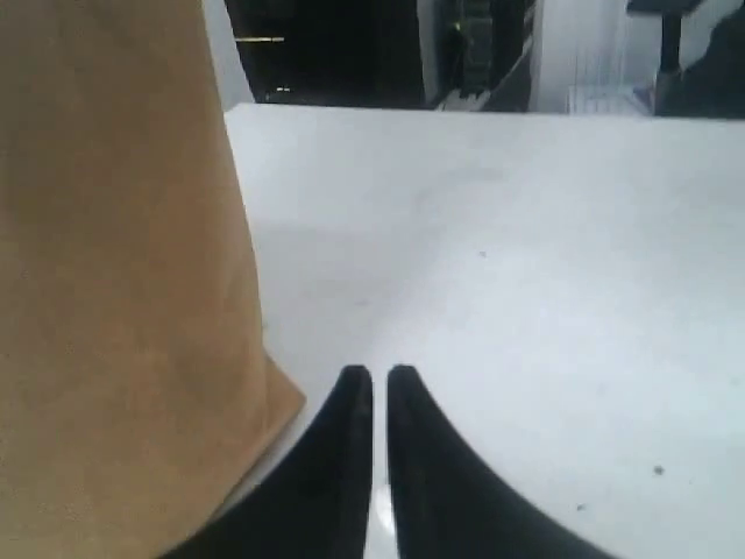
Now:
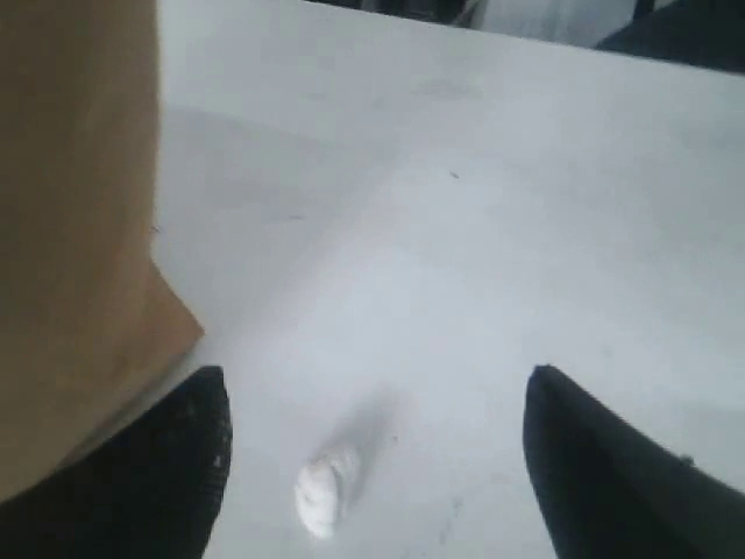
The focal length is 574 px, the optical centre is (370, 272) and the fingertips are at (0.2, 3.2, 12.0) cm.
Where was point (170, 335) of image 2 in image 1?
[285, 404]
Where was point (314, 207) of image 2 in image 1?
[376, 294]
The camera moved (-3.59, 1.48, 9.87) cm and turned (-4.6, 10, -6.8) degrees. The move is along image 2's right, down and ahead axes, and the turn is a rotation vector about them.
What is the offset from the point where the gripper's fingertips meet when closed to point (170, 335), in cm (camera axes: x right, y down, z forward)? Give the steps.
Match in image 1: (285, 404)
Lens distortion: small
With the camera's turn undone = (285, 404) rotated by (4.6, -10, 6.8) degrees = (168, 344)
Shift in y = 344 - 335 = 9 px, too small to triangulate
Depth ≈ 22.4 cm
Right of the camera = (x - centre x) * depth / focal length = (170 - 370) * 22.4 / 574 = -7.8 cm
Down from the camera = (y - centre y) * depth / focal length = (335 - 272) * 22.4 / 574 = 2.5 cm
From the fingertips = (right, down, depth) - fingertips = (-7.8, 2.5, 22.4) - (0.2, 3.2, 12.0) = (-8.0, -0.7, 10.4) cm
Is that point where the fingertips would close? no
